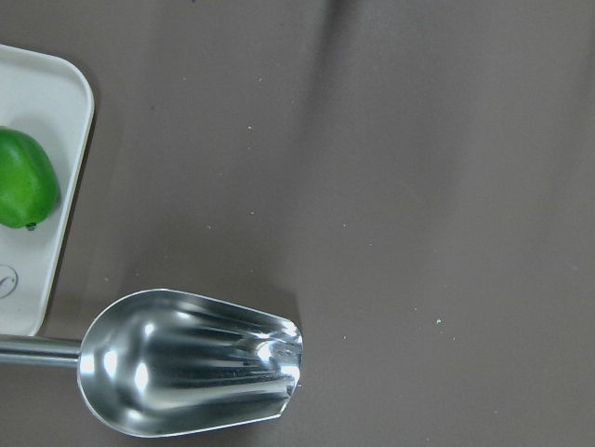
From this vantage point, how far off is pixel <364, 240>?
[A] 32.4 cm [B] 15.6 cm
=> [A] 32.4 cm
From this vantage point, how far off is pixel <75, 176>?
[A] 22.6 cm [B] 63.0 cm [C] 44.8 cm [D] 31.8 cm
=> [D] 31.8 cm
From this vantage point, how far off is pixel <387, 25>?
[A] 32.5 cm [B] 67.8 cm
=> [A] 32.5 cm
